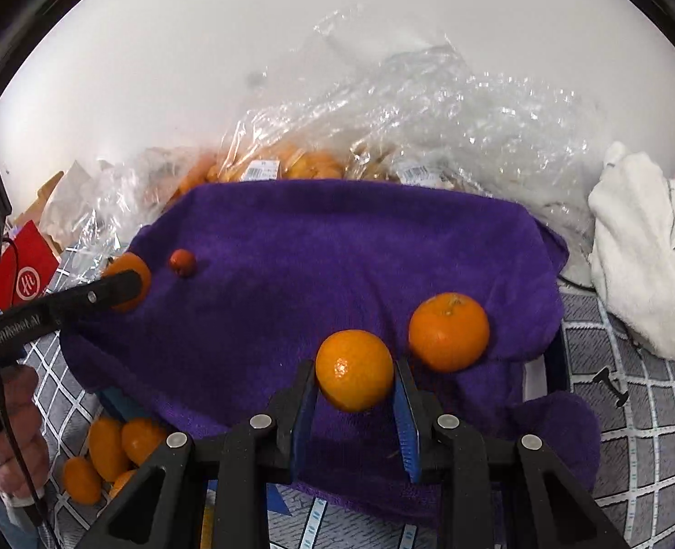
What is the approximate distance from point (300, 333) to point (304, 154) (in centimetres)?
22.0

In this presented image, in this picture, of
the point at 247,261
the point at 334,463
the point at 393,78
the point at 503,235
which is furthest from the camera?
the point at 393,78

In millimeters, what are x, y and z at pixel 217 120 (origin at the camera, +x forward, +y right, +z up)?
(366, -189, 244)

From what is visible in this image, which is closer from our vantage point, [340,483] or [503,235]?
[340,483]

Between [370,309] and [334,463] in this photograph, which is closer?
[334,463]

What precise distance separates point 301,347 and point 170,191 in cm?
27.6

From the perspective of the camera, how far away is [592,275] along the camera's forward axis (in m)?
0.154

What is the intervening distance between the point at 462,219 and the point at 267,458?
19.8cm

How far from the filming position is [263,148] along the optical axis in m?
0.316

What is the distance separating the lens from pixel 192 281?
0.208 meters

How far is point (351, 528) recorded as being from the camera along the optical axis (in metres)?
0.085

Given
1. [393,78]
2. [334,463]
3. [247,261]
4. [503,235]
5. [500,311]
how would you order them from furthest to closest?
1. [393,78]
2. [247,261]
3. [503,235]
4. [500,311]
5. [334,463]

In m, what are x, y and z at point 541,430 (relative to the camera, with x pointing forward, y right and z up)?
(0.082, 0.087, -0.065)

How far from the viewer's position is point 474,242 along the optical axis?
0.626ft

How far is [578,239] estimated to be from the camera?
0.200 metres

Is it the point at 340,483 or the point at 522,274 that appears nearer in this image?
the point at 340,483

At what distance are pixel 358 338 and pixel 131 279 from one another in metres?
0.142

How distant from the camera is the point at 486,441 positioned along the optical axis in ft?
0.211

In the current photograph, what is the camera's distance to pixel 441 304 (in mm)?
127

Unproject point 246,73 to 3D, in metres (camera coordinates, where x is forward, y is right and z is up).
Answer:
(0.309, -0.132, 0.286)

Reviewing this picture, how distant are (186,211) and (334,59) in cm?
23.9

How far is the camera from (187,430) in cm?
9.4

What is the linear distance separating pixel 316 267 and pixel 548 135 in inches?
10.79
